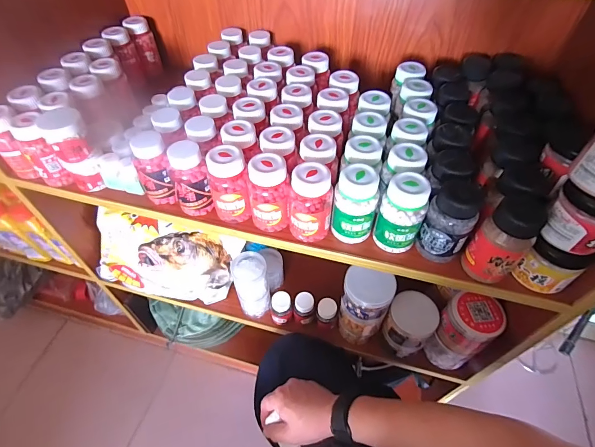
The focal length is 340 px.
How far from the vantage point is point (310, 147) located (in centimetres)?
42.3

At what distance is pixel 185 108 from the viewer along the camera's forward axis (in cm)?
49.2

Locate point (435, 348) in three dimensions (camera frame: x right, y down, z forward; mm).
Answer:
(253, 230, 624)

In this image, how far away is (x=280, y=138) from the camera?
43.7cm

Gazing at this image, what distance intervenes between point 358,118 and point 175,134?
25.5 centimetres

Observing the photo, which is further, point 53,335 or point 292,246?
point 53,335

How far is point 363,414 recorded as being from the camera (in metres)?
0.411

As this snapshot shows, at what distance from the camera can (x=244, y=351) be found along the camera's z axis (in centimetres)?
97.2

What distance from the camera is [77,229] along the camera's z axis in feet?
2.256

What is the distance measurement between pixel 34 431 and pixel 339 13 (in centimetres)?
141.3

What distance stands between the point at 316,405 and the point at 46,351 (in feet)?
3.608

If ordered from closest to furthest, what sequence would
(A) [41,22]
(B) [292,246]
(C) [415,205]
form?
(C) [415,205] < (B) [292,246] < (A) [41,22]

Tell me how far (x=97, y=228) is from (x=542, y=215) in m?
0.772

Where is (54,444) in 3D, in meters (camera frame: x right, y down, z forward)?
(-0.756, 0.688, 1.058)

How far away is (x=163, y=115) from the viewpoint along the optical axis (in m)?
0.467

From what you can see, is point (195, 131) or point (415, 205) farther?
point (195, 131)

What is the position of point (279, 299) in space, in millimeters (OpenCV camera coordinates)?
(-35, 147, 658)

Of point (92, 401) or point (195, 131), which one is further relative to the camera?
point (92, 401)

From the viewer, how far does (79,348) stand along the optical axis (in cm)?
119.1

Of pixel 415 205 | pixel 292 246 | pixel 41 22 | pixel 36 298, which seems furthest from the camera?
pixel 36 298

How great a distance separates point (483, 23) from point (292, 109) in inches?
14.11

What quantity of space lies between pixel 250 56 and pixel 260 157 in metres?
0.279

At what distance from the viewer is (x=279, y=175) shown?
0.399 m
